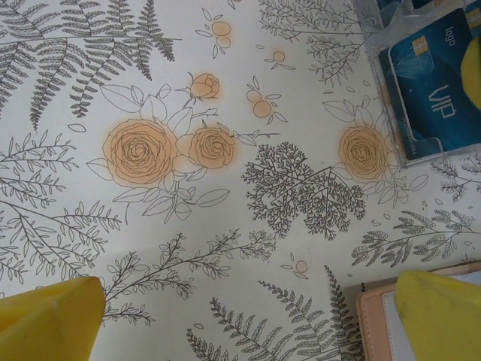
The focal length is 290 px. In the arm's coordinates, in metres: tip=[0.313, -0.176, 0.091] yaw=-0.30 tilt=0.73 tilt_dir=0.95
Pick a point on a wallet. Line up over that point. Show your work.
Wallet: at (385, 340)
Spot straight below the gripper: (211, 273)
Offset right in the picture ≈ 0.098 m
Offset up in the picture ≈ -0.040 m
Picture right, in the arm's axes = (cos(yaw), sin(yaw)) = (cos(-0.30), sin(-0.30)) = (0.955, -0.296)
Picture up, in the arm's axes = (-sin(yaw), cos(yaw)) = (0.296, 0.955)
Move = offset right × picture right + offset up × picture up = 0.098 × (0.955, -0.296) + (-0.040) × (0.296, 0.955) = (0.082, -0.067) m
Goal = tip + move = (0.313, -0.176) + (0.082, -0.067) = (0.395, -0.243) m
Distance to move = √(0.082² + (-0.067)²) = 0.106 m
Lined up to begin with (within 0.02 m)? 0.106 ≥ 0.02, so no
